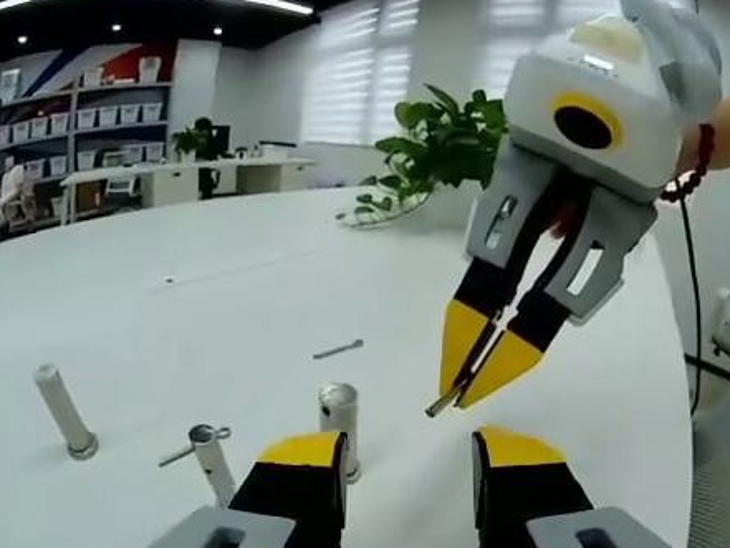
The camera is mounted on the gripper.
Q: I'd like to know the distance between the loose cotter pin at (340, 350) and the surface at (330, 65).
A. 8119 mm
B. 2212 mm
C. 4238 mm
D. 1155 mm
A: C
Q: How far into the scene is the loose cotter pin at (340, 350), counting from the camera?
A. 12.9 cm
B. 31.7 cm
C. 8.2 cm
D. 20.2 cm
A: B
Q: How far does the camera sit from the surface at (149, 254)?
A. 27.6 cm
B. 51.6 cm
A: B
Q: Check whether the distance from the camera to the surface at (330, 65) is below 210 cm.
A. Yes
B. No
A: B
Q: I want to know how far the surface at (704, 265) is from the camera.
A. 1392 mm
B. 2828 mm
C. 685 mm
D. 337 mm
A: A
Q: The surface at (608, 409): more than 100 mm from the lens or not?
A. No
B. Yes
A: B
